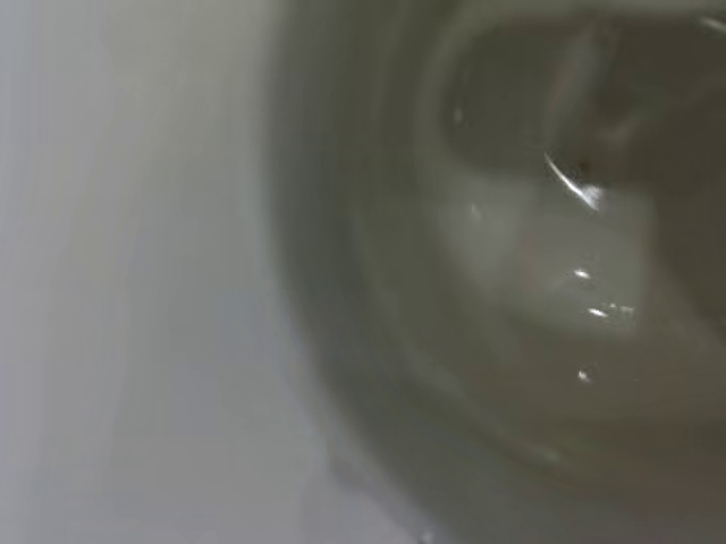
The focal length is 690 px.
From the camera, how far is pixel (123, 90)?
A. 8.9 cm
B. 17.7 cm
B. 17.7 cm
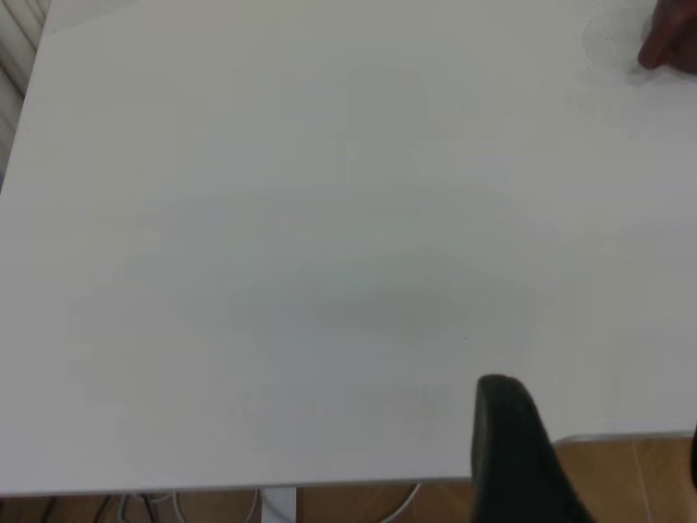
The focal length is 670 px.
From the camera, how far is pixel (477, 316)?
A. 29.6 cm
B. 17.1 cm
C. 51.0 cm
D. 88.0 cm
C. 51.0 cm
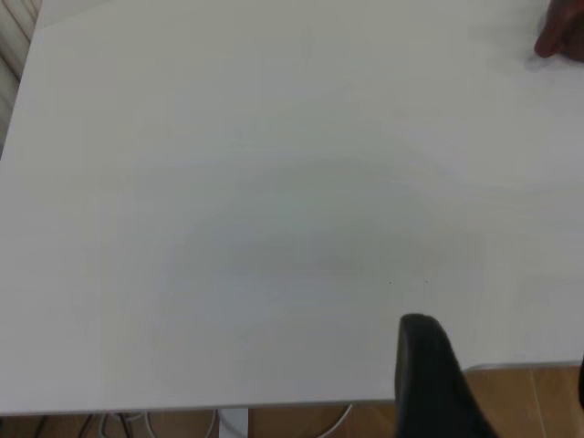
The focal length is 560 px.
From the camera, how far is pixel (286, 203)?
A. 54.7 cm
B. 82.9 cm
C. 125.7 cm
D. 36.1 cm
A. 54.7 cm
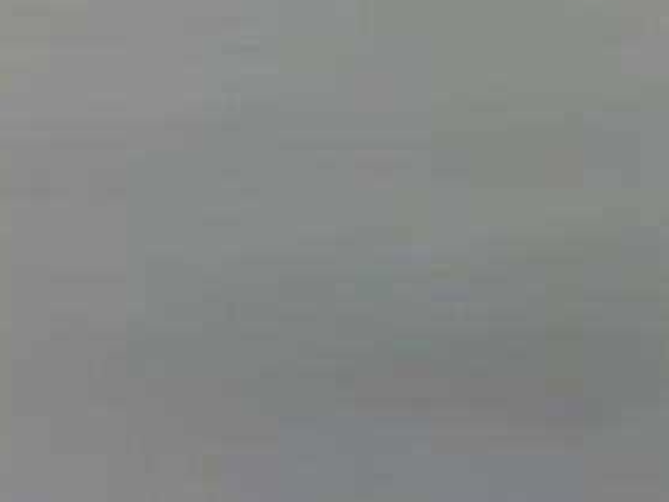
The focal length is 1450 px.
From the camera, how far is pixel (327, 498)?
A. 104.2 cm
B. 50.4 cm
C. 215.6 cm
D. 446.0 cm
B. 50.4 cm
